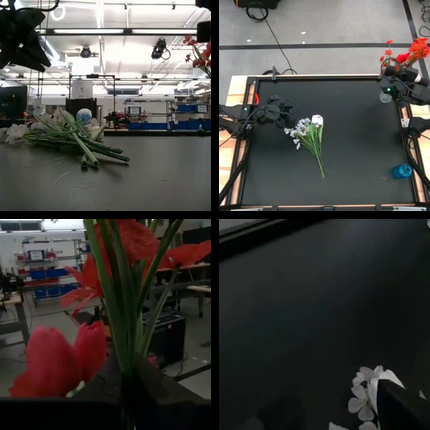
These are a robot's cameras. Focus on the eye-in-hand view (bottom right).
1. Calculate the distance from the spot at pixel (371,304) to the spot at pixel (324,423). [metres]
0.188
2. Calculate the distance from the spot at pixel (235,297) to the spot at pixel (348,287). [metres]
0.156
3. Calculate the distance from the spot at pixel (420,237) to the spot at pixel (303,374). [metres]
0.374
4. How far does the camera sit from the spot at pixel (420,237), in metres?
0.541
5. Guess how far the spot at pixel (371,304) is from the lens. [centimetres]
40.0
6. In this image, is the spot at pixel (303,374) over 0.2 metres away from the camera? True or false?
True
